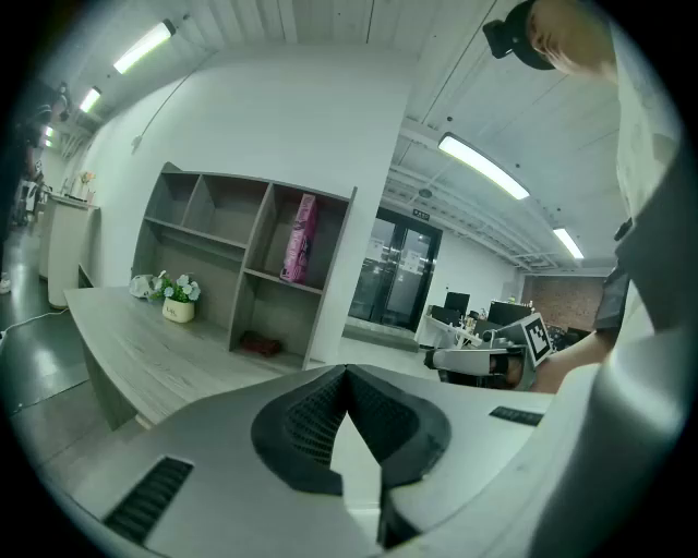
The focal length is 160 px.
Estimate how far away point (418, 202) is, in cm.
297.0
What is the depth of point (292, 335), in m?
0.585
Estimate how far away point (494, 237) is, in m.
2.915
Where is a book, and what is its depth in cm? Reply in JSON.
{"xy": [300, 239], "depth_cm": 41.6}
